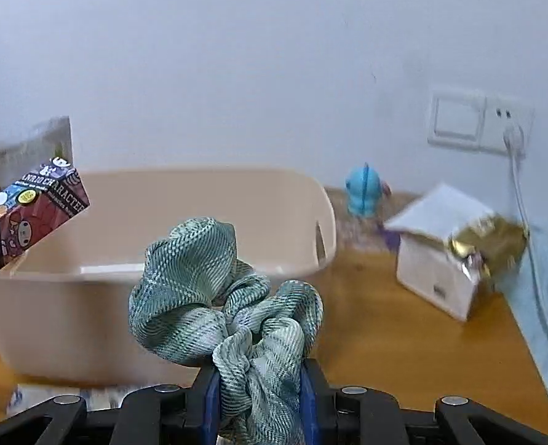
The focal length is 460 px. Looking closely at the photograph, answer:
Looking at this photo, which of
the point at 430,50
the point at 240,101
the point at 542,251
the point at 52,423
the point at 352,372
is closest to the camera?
the point at 52,423

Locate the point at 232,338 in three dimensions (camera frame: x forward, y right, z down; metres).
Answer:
(0.130, -0.012, 0.034)

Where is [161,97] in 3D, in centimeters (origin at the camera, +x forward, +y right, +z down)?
(69.0, -17.5, -19.9)

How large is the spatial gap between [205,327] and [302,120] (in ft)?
1.919

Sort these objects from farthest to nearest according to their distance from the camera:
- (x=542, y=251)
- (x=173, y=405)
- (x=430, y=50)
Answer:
1. (x=430, y=50)
2. (x=542, y=251)
3. (x=173, y=405)

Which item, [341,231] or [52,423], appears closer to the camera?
[52,423]

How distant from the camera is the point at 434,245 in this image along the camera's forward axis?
43.9 cm

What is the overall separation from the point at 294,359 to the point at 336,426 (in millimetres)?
41

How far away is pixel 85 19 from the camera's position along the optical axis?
25.19 inches

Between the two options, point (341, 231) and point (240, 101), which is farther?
point (240, 101)

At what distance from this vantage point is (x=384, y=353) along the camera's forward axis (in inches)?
15.22

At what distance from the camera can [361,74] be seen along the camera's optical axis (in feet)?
2.126

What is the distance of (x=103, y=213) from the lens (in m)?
0.474

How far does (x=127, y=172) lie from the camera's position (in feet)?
1.508

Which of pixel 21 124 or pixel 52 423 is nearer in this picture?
pixel 52 423

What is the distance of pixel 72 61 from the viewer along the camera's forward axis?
0.672m

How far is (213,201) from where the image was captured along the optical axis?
47.2cm

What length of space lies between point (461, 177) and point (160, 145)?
487mm

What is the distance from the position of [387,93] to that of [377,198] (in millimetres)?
165

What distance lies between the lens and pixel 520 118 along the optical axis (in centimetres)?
64.1

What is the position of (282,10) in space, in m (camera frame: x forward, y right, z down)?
(0.618, 0.014, -0.308)

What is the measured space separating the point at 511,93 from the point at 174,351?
678 mm

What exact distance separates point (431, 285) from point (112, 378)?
317mm
